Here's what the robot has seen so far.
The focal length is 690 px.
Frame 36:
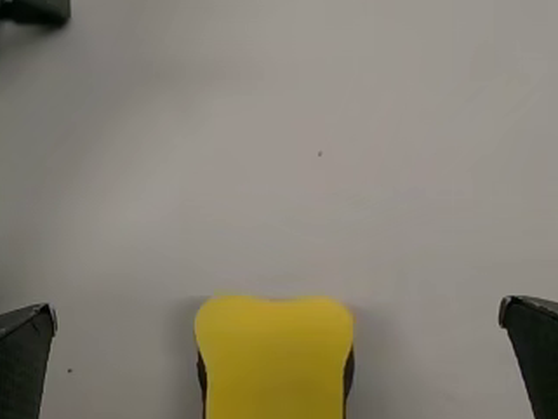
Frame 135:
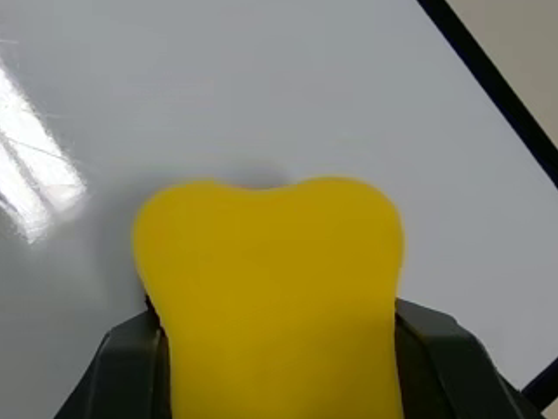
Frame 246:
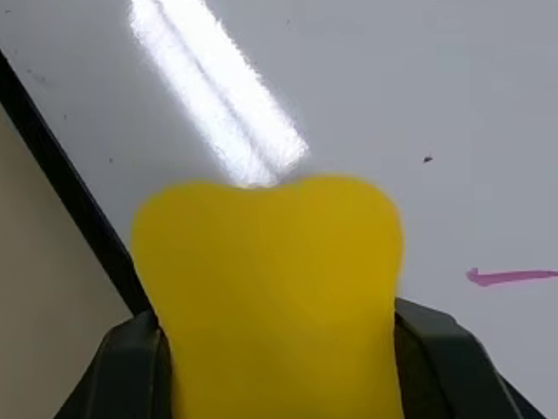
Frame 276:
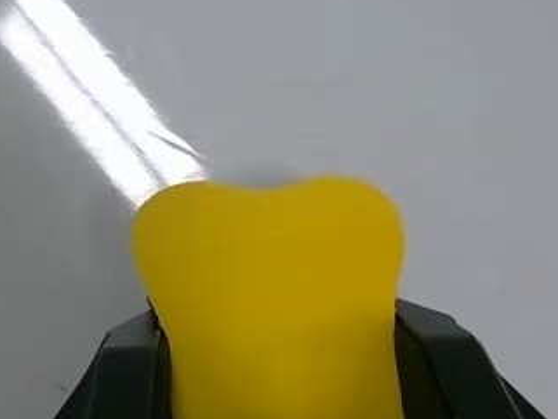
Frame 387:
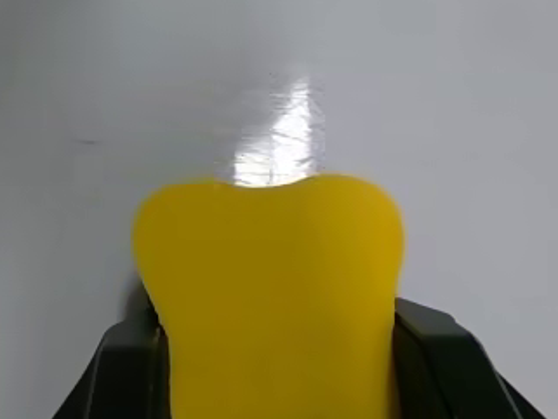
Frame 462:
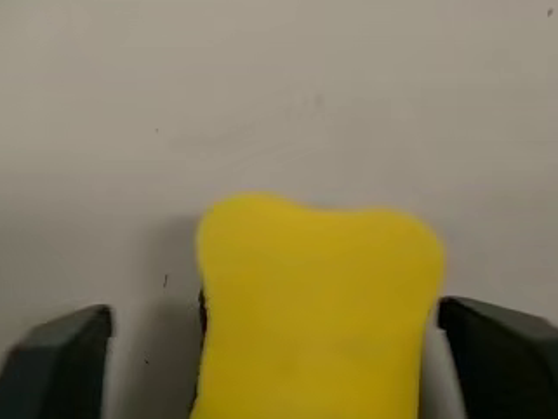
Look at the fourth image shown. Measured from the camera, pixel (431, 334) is 8 cm away.
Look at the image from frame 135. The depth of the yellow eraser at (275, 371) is 8 cm.
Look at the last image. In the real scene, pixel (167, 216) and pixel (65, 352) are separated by 5 cm, point to point.
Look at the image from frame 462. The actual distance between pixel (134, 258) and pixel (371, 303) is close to 4 cm.
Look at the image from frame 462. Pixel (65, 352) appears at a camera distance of 8 cm.
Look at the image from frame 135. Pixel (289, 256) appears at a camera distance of 9 cm.
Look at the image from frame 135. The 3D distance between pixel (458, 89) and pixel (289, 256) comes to 5 cm.
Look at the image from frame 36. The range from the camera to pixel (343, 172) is 21 cm.
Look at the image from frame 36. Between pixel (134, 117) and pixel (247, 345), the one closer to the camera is pixel (247, 345).
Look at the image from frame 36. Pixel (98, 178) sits 21 cm from the camera.
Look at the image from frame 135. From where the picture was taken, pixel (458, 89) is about 13 cm away.
